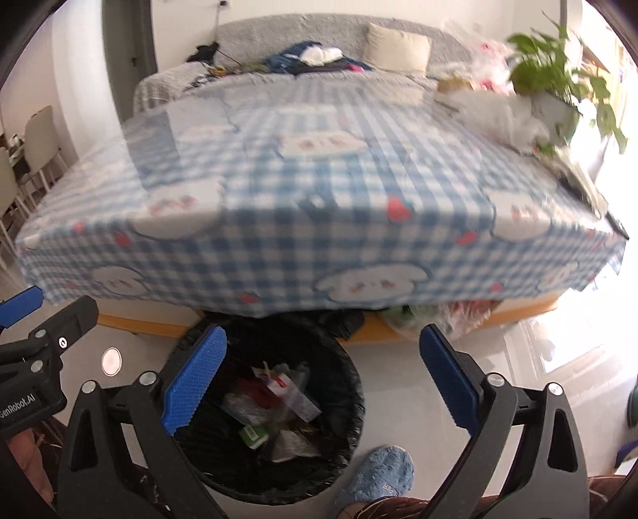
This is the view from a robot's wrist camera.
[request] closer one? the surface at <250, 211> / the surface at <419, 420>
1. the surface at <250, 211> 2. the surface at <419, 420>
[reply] 1
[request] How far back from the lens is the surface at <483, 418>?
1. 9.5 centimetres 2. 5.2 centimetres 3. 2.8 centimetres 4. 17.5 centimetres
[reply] 2
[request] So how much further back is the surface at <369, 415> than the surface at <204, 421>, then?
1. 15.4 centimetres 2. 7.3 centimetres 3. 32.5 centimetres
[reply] 1
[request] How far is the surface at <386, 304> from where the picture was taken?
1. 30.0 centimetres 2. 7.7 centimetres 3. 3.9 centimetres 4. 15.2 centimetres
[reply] 1
